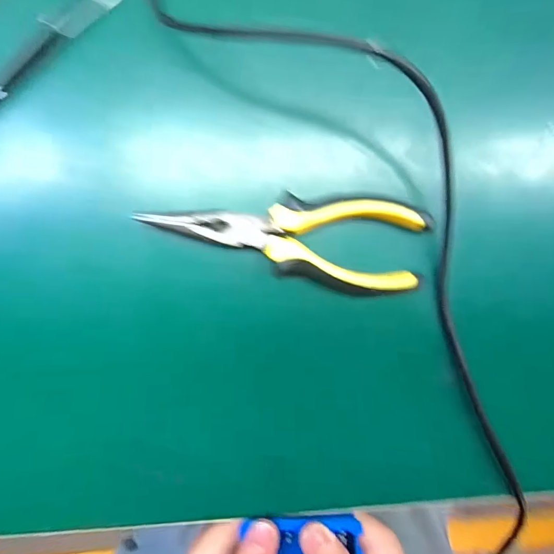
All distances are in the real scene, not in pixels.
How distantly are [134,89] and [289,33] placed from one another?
111 millimetres

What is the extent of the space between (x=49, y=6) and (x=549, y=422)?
60.9 cm

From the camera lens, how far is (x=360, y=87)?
248mm

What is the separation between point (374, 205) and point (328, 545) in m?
0.186

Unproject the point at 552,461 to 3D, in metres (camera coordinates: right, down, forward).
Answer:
(0.333, 0.216, 0.453)

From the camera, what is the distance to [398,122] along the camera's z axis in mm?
246

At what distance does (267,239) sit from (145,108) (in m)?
0.137

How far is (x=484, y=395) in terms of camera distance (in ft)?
1.748

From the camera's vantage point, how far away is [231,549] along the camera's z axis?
0.222 meters

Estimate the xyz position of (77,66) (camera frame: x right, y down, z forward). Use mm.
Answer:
(-115, -124, 204)

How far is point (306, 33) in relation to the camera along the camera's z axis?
23.6 cm

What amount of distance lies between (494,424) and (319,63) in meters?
0.528

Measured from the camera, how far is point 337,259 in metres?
0.215

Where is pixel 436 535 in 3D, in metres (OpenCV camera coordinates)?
(0.149, 0.234, 0.359)

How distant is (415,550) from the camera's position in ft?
1.171

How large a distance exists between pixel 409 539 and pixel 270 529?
0.215 m

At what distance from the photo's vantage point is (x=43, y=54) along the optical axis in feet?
0.621

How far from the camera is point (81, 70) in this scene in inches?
8.15
